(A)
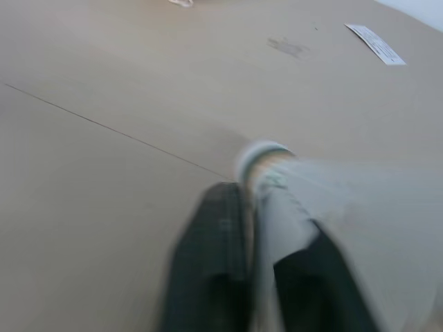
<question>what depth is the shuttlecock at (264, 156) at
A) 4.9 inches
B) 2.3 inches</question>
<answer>A) 4.9 inches</answer>
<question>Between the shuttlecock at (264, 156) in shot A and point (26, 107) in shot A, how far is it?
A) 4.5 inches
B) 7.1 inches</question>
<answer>A) 4.5 inches</answer>
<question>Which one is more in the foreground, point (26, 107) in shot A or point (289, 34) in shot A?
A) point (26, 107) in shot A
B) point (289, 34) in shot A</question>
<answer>A) point (26, 107) in shot A</answer>
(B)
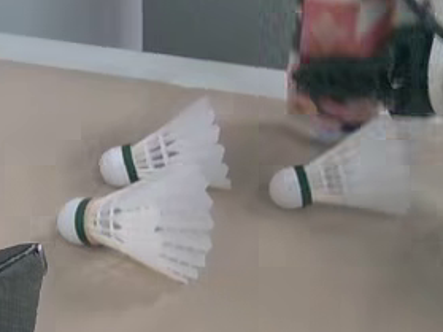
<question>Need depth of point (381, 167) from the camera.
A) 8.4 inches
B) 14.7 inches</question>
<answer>B) 14.7 inches</answer>
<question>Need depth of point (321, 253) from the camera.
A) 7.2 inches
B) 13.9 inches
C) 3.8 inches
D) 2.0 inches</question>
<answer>B) 13.9 inches</answer>
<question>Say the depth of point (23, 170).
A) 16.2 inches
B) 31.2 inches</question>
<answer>A) 16.2 inches</answer>
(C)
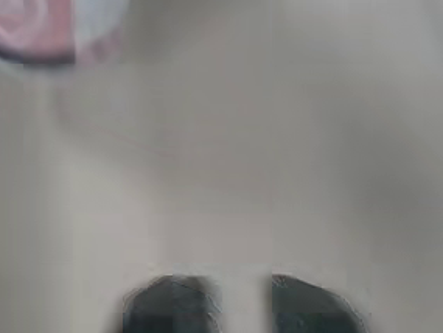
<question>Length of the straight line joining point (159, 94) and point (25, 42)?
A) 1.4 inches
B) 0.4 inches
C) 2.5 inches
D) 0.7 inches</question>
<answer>C) 2.5 inches</answer>
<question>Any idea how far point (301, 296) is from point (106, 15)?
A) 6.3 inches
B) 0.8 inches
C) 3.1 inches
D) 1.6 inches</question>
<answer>A) 6.3 inches</answer>
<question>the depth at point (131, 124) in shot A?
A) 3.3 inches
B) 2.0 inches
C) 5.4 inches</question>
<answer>C) 5.4 inches</answer>
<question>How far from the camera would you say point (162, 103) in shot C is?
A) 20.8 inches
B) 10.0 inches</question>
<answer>B) 10.0 inches</answer>
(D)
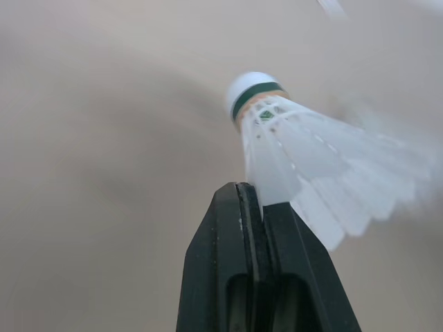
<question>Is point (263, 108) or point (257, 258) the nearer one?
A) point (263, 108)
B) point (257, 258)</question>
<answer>B) point (257, 258)</answer>
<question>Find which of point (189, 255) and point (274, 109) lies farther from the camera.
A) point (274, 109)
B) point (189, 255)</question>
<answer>A) point (274, 109)</answer>
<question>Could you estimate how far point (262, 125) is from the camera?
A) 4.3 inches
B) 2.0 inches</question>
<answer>A) 4.3 inches</answer>
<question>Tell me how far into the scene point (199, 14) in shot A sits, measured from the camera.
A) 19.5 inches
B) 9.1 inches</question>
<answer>B) 9.1 inches</answer>
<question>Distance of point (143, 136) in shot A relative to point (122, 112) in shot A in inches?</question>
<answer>0.8 inches</answer>
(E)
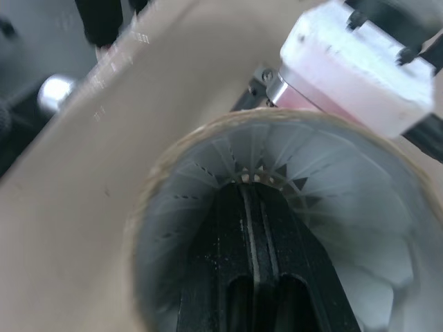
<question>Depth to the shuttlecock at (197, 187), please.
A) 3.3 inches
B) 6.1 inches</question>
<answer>A) 3.3 inches</answer>
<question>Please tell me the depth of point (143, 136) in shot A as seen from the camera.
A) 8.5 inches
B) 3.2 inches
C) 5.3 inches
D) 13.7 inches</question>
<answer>C) 5.3 inches</answer>
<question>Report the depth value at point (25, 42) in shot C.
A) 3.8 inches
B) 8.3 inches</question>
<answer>B) 8.3 inches</answer>
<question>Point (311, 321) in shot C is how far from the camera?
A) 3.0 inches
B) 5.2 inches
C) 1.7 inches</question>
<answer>A) 3.0 inches</answer>
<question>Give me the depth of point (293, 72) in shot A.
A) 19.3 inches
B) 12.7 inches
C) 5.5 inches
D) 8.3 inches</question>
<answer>D) 8.3 inches</answer>
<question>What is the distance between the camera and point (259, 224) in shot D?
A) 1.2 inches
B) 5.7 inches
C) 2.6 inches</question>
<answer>C) 2.6 inches</answer>
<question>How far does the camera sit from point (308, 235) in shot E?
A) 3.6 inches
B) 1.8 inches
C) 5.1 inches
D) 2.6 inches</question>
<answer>D) 2.6 inches</answer>
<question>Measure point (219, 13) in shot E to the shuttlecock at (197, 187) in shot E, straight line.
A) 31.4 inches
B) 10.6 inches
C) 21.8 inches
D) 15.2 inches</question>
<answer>B) 10.6 inches</answer>
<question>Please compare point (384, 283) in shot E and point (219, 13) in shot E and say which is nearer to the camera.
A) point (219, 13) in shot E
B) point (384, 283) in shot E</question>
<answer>B) point (384, 283) in shot E</answer>
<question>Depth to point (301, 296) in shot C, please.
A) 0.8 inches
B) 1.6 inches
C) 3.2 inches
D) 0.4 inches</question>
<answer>C) 3.2 inches</answer>
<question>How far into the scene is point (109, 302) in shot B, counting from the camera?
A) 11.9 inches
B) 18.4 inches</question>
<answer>A) 11.9 inches</answer>
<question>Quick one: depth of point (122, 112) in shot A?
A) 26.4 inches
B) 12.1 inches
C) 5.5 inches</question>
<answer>C) 5.5 inches</answer>
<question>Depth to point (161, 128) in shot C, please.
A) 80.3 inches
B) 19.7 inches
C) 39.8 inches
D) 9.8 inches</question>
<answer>D) 9.8 inches</answer>
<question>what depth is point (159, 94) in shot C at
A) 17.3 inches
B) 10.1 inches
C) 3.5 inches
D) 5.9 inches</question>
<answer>B) 10.1 inches</answer>
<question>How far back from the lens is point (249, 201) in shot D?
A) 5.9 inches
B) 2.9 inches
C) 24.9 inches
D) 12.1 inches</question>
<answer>B) 2.9 inches</answer>
